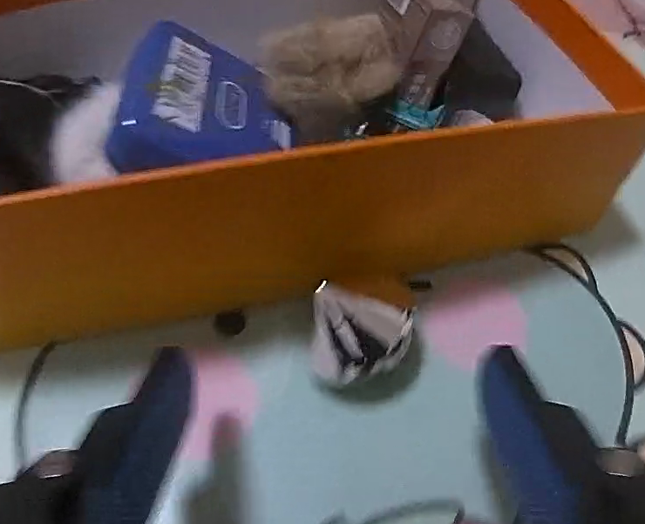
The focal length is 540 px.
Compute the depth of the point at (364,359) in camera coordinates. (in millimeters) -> I'd estimate 138 mm.
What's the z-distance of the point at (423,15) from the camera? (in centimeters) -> The depth is 17.4 cm.
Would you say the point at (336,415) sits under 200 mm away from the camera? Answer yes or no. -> Yes
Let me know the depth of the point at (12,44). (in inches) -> Looks like 6.9 in.
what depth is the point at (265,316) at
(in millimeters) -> The camera is 161 mm from the point at (265,316).
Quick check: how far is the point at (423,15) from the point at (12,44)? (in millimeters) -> Roughly 160 mm.
